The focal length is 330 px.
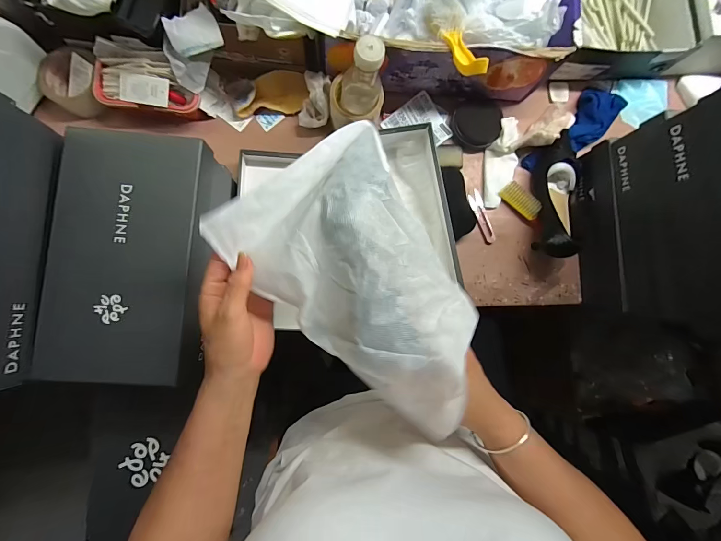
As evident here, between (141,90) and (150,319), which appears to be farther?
(141,90)

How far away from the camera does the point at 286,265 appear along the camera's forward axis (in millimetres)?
303

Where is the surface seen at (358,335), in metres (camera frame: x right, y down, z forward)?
(-0.002, 0.055, 0.276)

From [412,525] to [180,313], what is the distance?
0.323 metres

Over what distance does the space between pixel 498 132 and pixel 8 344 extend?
754 mm

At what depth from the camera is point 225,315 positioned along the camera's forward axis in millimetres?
295

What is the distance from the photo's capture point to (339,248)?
0.970 ft

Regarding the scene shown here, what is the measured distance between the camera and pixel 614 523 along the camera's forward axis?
0.947ft

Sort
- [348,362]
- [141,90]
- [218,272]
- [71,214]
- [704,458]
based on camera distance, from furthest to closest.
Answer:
[704,458] > [141,90] > [71,214] > [218,272] > [348,362]

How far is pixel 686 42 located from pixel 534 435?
0.742 m

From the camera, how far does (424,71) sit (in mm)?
559

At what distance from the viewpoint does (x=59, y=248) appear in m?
0.384

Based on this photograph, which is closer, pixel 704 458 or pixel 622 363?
pixel 704 458

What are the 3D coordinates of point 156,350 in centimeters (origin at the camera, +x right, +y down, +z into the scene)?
(-23.8, 9.3, 38.6)

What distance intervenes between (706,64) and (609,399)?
2.949 feet

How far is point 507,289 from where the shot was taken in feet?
2.040

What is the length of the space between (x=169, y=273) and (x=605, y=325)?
1.173 meters

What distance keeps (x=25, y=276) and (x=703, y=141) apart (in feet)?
2.647

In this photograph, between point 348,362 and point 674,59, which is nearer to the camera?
point 348,362

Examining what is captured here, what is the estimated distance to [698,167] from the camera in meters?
0.420

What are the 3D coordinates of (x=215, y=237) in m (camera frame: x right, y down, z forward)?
(-0.138, -0.032, 0.315)

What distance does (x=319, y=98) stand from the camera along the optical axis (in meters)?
0.557

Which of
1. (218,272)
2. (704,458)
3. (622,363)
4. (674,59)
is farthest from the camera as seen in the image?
(622,363)
